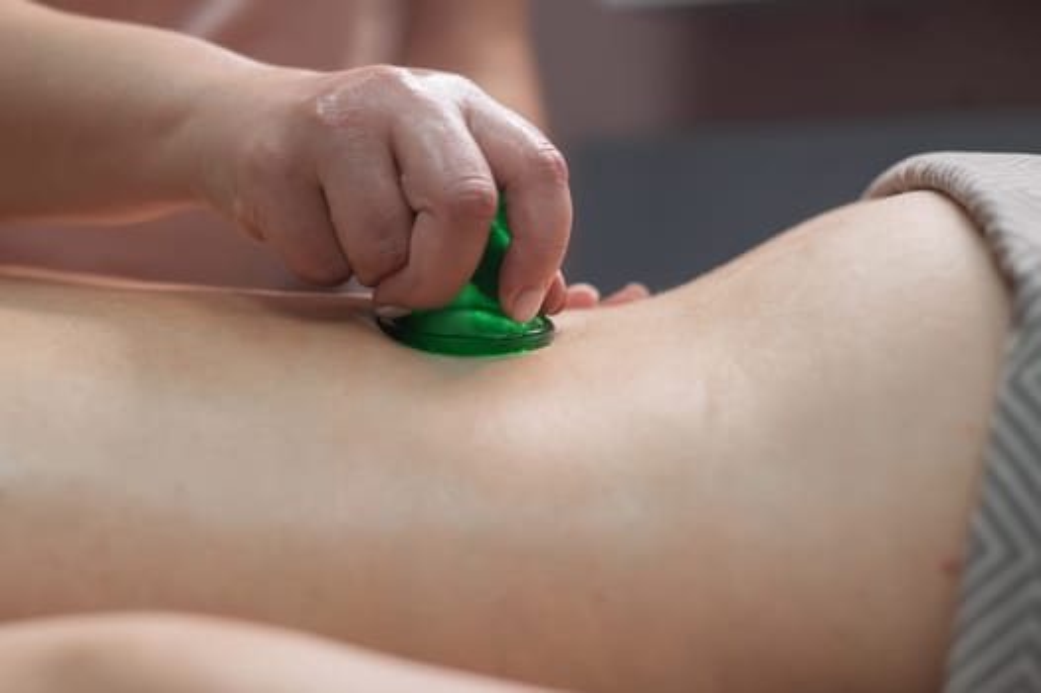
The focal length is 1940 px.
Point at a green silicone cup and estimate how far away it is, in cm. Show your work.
Location: (473, 313)
Edges: (408, 345), (497, 301)
Size in the image = sqrt((497 - 408)^2 + (345 - 301)^2) = 99 px
Actual size: about 3.1 cm
Distance from the camera = focal length * actual size / size in the image = 1940 * 3.1 / 99 = 60.7 cm
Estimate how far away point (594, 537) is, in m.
0.539
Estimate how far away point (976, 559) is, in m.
0.506
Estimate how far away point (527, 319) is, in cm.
60.8
